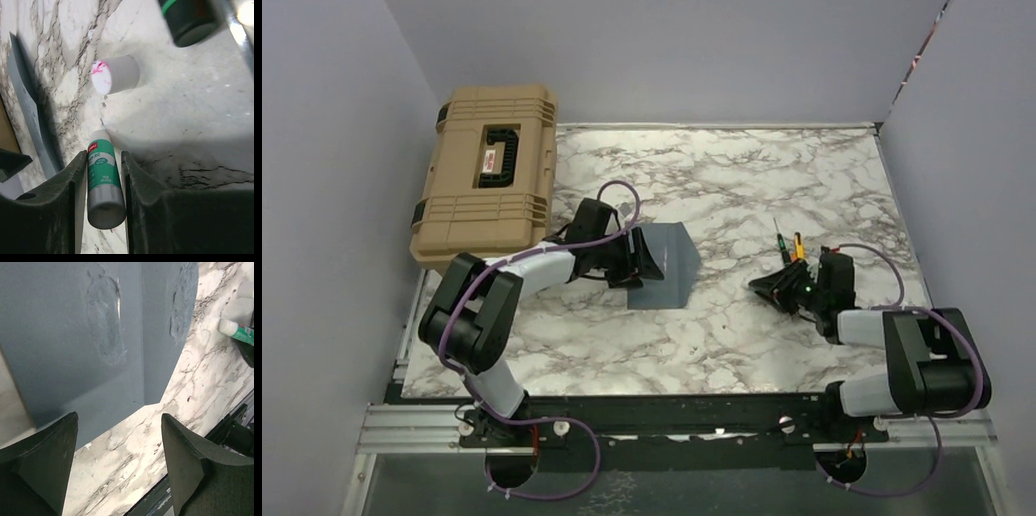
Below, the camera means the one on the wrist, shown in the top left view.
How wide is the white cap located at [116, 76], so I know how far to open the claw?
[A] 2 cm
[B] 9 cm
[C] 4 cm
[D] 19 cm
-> A
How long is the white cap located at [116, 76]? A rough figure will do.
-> 3 cm.
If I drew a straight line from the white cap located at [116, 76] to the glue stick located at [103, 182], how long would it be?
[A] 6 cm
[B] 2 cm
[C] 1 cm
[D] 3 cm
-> A
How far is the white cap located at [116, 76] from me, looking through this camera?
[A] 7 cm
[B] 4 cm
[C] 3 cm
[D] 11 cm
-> D
